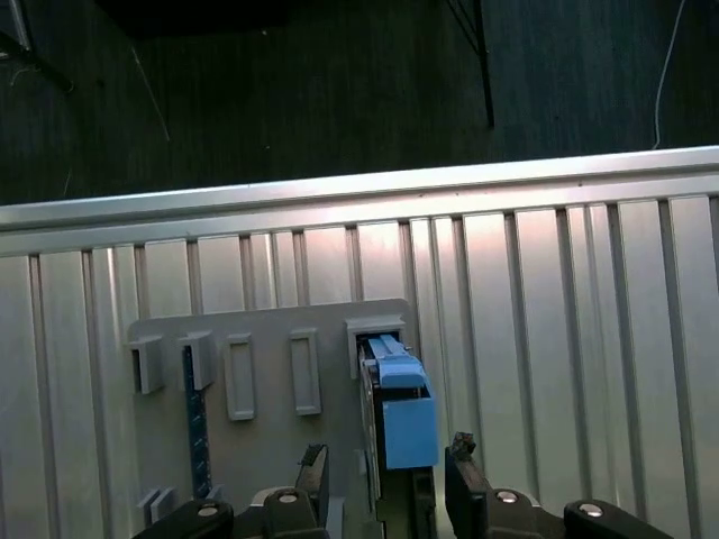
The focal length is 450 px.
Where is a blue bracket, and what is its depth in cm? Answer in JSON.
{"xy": [408, 395], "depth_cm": 17.4}
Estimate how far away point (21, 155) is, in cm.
114.7
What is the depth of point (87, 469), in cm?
32.3
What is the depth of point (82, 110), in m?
1.14
